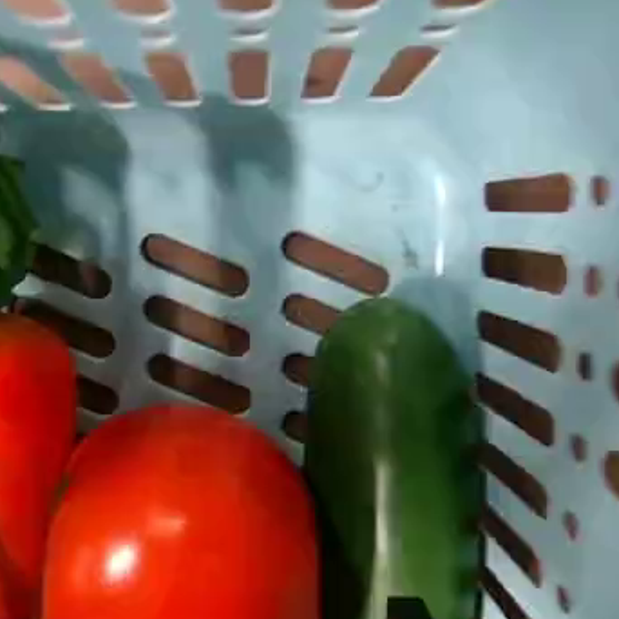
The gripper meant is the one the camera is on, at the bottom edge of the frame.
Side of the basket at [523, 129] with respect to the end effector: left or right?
right
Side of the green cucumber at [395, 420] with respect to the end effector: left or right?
right
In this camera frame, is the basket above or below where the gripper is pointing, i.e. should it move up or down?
up
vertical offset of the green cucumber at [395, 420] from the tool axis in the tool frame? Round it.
0.04 m up
